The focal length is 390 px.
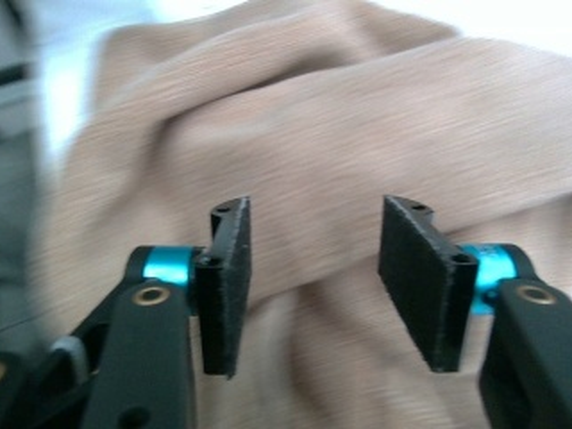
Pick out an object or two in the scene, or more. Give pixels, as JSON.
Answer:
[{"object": "cloth", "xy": [363, 115]}]

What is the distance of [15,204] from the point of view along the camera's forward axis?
31.7 centimetres

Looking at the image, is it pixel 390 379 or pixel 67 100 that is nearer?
pixel 390 379

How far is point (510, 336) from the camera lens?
0.063m

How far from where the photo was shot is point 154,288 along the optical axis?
0.232 ft

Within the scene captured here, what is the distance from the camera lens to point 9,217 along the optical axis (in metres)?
0.313

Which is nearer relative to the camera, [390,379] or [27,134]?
[390,379]

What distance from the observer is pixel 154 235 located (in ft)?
0.659

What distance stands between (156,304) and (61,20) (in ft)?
1.194

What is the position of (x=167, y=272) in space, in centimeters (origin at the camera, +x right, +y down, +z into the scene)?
(-2.4, 1.2, 7.8)

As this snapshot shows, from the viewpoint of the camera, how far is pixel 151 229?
20.2cm

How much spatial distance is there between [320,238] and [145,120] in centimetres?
11.5

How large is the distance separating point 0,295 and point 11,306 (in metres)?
0.013

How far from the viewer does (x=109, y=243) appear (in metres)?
0.198

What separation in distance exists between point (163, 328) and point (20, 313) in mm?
294

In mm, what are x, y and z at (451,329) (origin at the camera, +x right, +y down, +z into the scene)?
(33, 23, 78)

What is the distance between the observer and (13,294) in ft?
0.967

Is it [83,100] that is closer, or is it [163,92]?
[163,92]
